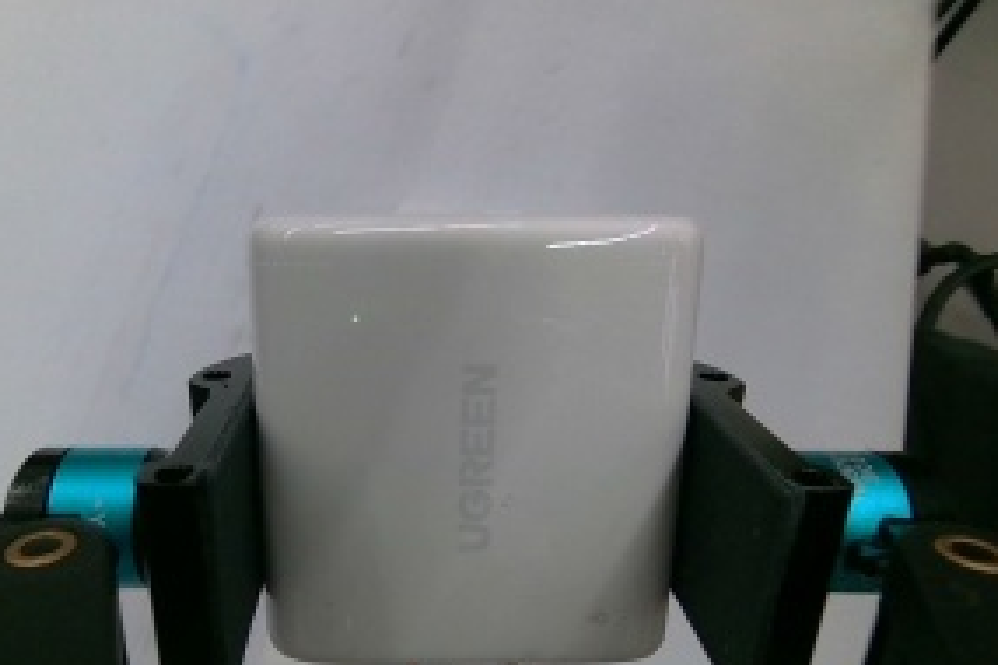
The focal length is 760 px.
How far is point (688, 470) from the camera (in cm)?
8.9
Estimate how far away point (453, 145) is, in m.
0.340
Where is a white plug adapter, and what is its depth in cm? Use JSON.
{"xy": [474, 344], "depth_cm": 8.2}
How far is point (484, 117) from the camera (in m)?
0.345
